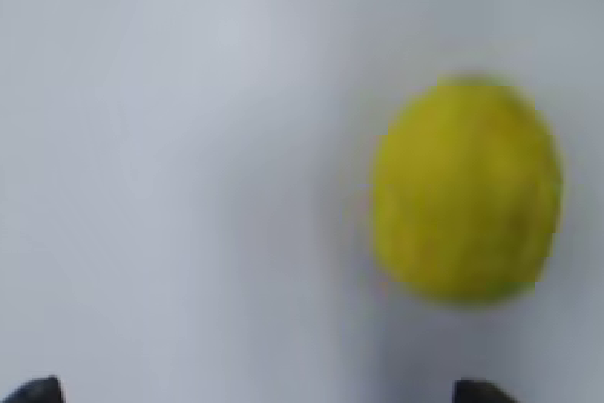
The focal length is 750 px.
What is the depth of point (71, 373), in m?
0.328
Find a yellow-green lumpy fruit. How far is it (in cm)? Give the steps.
Position in the image: (468, 190)
Endpoints: (466, 77), (466, 304)
Span in pixels = 304 - 77 = 227 px
True span: about 7.1 cm
Distance = focal length * true span / span in pixels = 750 * 7.1 / 227 = 23.5 cm
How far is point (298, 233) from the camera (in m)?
0.298
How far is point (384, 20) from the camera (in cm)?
27.6
